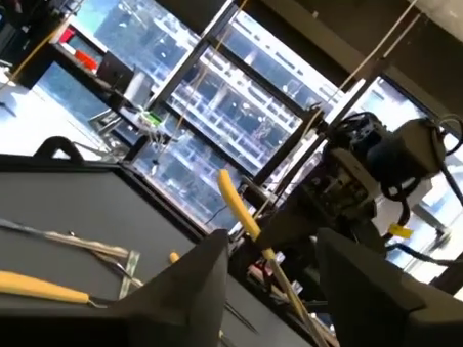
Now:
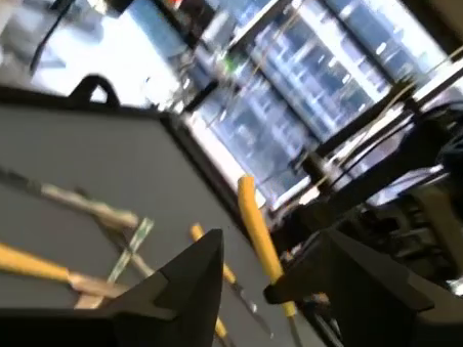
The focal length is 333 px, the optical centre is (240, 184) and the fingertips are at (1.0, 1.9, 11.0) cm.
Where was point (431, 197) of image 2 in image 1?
[349, 158]
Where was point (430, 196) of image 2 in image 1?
[348, 157]
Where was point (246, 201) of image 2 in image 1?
[227, 191]
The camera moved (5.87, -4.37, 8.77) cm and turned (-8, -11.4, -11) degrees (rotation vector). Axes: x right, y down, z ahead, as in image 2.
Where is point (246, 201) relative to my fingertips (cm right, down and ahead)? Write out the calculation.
Match in image 1: (227, 191)
Lens distortion: small
Corrected for the turn = (227, 191) rotated by (8, 11.4, 11) degrees = (297, 148)
Shift in y = 148 - 201 = -53 px
Pixels from centre = 148 - 184 = -36 px
Depth = (focal length × move down - pixels from centre × move ahead) / shift = (333 × (-4.37) - (-36) × 8.77) / (-53) = (-1455.21 - (-315.72)) / (-53) = -1139.49 / (-53) = 21.5 cm
Right of the camera = (x - centre x) × depth / focal length = (246 - 240) × 21.5 / 333 = 0.4 cm
Down from the camera = (y - centre y) × depth / focal length = (201 - 184) × 21.5 / 333 = 1.1 cm
Offset = (right, down, depth) - fingertips = (0.4, 1.1, 21.5) - (1.0, 1.9, 11.0) = (-0.6, -0.8, 10.5) cm
Between the fingers? no
